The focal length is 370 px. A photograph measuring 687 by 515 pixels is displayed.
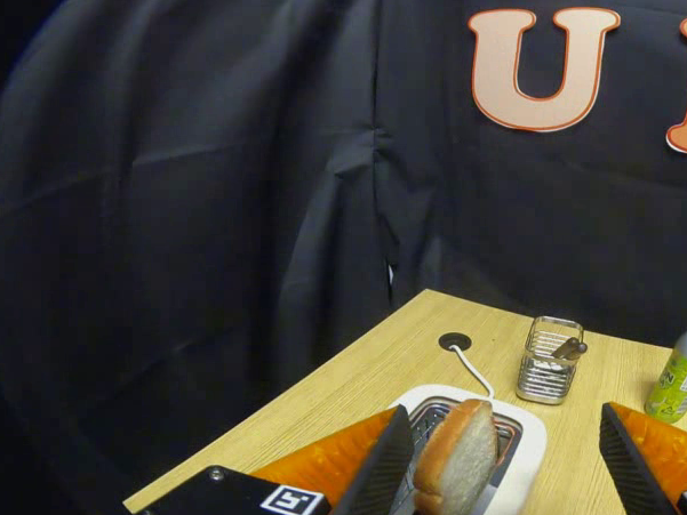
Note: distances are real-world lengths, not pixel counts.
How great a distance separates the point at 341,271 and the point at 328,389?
1.698 feet

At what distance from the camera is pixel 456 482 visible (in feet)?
0.493

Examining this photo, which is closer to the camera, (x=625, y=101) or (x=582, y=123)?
(x=625, y=101)

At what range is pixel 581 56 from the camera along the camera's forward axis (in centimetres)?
50.7

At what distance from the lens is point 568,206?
63.7 cm

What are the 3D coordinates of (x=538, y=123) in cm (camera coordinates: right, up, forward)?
(36.5, 31.6, 63.0)

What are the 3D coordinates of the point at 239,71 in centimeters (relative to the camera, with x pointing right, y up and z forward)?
(-25.6, 40.5, 65.1)

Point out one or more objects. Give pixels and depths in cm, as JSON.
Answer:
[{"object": "bread slice", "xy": [455, 469], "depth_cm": 15.1}]

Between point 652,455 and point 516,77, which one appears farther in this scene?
point 516,77

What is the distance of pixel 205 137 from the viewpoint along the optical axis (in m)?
0.660

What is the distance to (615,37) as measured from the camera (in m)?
0.438

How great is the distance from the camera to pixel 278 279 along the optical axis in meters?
0.882

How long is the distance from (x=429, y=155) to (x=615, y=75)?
50.8 cm

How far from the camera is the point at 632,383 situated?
1.352 feet

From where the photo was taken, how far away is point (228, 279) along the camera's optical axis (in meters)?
0.787

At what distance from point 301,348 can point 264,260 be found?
281 millimetres

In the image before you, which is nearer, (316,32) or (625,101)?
(625,101)

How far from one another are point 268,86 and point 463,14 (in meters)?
0.478
